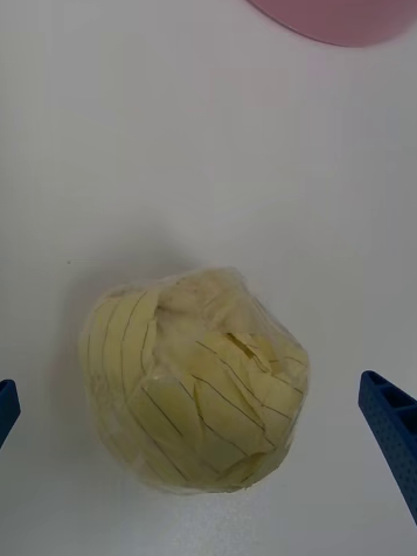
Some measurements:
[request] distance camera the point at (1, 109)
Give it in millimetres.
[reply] 159
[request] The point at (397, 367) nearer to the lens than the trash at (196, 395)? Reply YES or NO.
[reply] NO
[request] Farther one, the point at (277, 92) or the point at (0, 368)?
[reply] point at (277, 92)
